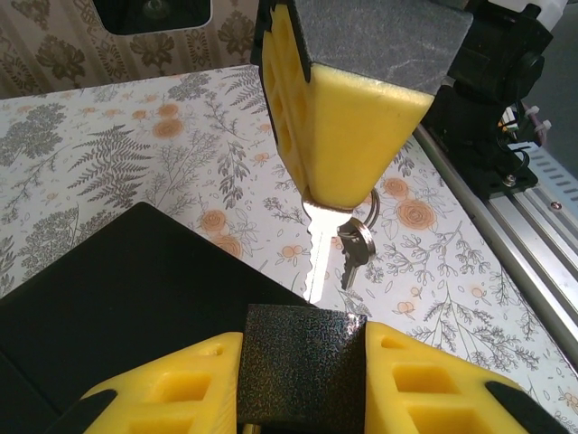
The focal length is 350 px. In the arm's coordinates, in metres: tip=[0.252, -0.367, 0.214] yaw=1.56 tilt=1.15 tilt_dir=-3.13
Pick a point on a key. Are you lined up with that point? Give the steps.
Key: pixel (315, 258)
Spot straight below the gripper: (298, 346)
Gap right in the image ≈ 0.006 m
Gap up in the image ≈ 0.021 m
Image right, in the arm's axes = (cos(yaw), sin(yaw)) = (cos(1.56), sin(1.56)) = (0.011, 1.000)
Image up, in the arm's axes = (-sin(yaw), cos(yaw)) = (-1.000, 0.011)
Move = gap right × image right + gap up × image up = 0.006 × (0.011, 1.000) + 0.021 × (-1.000, 0.011) = (-0.021, 0.006) m
New position = tip + move = (0.252, -0.367) + (-0.021, 0.006) = (0.231, -0.361) m
Length of the move = √((-0.021)² + 0.006²) = 0.022 m
Lined up (within 0.02 m)? 0.022 ≥ 0.02, so no
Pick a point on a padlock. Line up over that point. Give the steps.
Padlock: pixel (302, 362)
Spot straight below the gripper: (298, 346)
Gap right in the image ≈ 0.001 m
Gap up in the image ≈ -0.006 m
Image right, in the arm's axes = (cos(yaw), sin(yaw)) = (cos(1.56), sin(1.56)) = (0.011, 1.000)
Image up, in the arm's axes = (-sin(yaw), cos(yaw)) = (-1.000, 0.011)
Move = gap right × image right + gap up × image up = 0.001 × (0.011, 1.000) + (-0.006) × (-1.000, 0.011) = (0.006, 0.001) m
New position = tip + move = (0.252, -0.367) + (0.006, 0.001) = (0.258, -0.366) m
Length of the move = √(0.006² + 0.001²) = 0.006 m
Lined up to begin with (within 0.02 m)? 0.006 < 0.02, so yes
